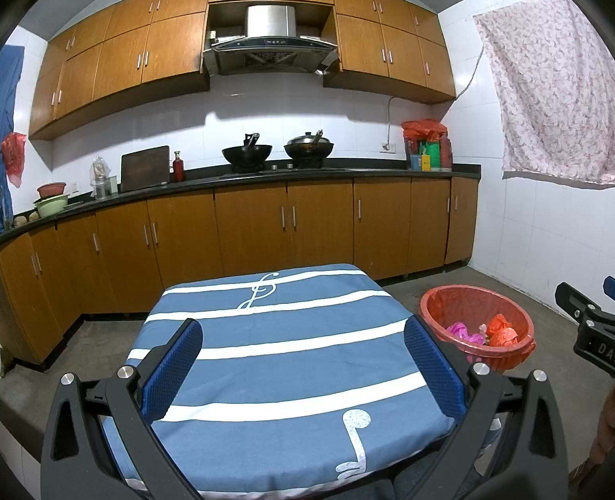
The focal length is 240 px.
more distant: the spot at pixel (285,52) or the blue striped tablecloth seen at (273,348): spot at pixel (285,52)
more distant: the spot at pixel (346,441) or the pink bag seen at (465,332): pink bag seen at (465,332)
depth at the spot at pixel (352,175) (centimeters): 129.8
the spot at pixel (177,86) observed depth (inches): 47.2
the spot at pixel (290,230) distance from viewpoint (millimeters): 1309
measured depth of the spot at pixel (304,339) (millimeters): 402
